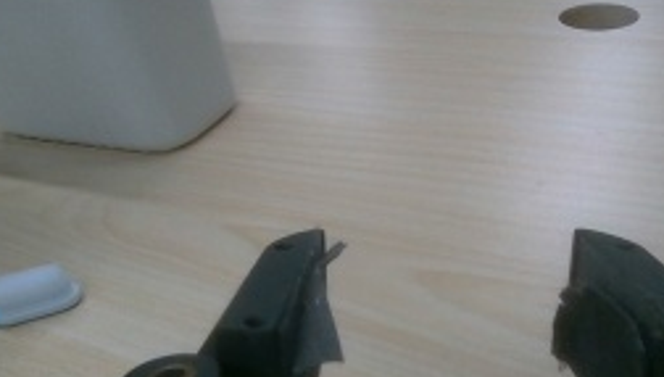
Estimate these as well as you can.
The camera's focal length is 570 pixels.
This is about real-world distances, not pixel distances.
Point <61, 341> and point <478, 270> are 14.9 cm apart.
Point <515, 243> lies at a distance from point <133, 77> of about 19.3 cm.
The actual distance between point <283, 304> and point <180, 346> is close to 12.9 cm.
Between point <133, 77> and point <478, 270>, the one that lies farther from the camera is point <133, 77>.
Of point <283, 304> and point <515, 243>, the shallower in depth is point <283, 304>.
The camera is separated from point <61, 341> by 20.9 cm.
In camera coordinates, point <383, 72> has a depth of 34.7 cm.
